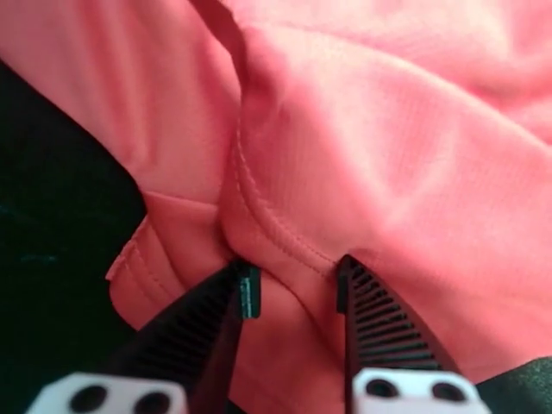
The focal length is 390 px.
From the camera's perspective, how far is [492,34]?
107 millimetres

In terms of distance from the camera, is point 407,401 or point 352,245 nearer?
point 407,401

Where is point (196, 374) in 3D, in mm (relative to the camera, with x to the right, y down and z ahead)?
(-16, 36, 82)

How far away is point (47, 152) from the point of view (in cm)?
12.3

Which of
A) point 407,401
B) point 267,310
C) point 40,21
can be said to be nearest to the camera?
point 407,401

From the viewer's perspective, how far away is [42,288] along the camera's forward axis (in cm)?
14.1

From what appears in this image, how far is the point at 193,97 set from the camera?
4.41 inches

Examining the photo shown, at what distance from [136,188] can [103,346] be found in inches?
2.69

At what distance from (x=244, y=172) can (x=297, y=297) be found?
0.157ft

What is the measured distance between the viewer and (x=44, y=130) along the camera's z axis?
0.120 metres

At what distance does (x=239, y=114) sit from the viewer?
11.4 cm

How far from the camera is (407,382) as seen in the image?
0.075 metres

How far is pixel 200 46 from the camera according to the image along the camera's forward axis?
107 mm

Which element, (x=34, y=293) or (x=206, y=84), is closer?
(x=206, y=84)

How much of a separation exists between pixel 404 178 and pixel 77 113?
99mm

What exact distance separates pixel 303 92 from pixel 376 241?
52 mm

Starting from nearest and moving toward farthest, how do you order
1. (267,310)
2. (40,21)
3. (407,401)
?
1. (407,401)
2. (40,21)
3. (267,310)

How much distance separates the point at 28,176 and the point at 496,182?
146mm

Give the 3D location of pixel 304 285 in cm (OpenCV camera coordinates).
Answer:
(1.1, 2.8, 13.0)

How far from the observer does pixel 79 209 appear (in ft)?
0.425

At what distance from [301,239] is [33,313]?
10.4cm

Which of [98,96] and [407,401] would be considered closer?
[407,401]

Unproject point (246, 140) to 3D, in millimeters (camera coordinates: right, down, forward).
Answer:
(-8, -18, 116)
